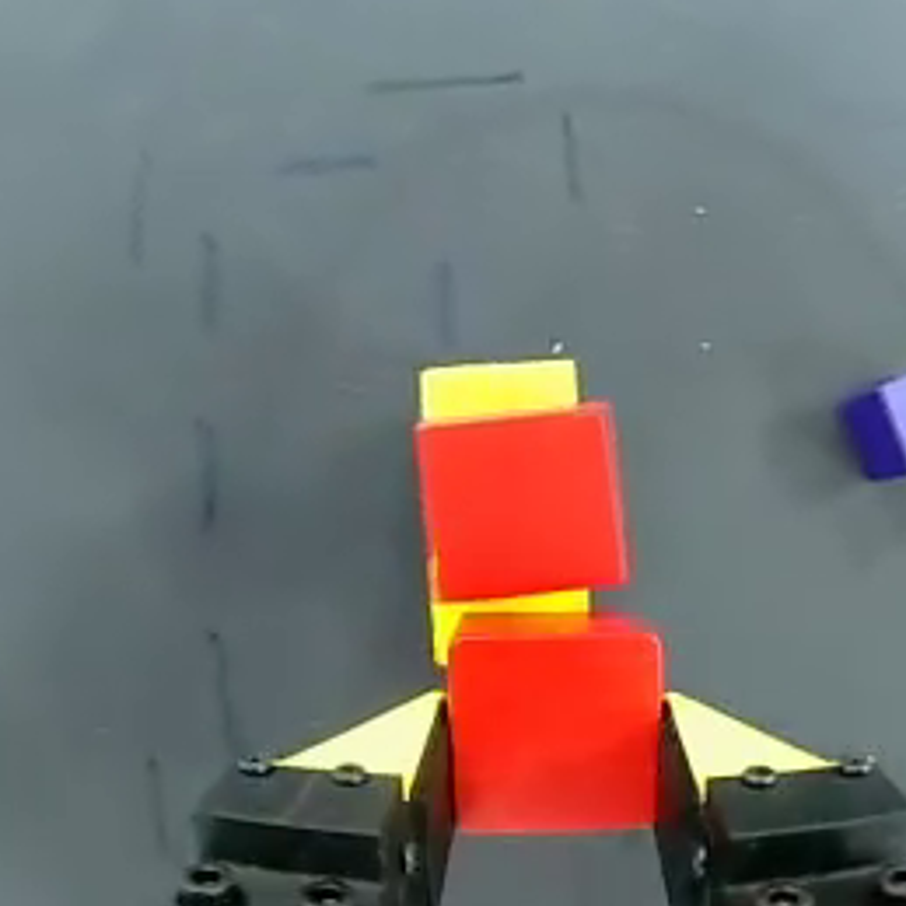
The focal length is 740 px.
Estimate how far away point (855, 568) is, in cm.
23.9
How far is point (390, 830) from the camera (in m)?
0.070
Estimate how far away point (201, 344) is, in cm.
23.2
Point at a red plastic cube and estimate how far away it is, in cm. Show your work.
Location: (522, 487)
Opposite edges: (423, 513), (618, 492)
Size in pixels = √((618 - 423)² + (513 - 492)²) = 196 px
Real size ≈ 3.1 cm
Depth = focal length · real size / size in pixels = 740 · 3.1 / 196 = 11.7 cm
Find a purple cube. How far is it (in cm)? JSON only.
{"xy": [904, 425], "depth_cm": 21.7}
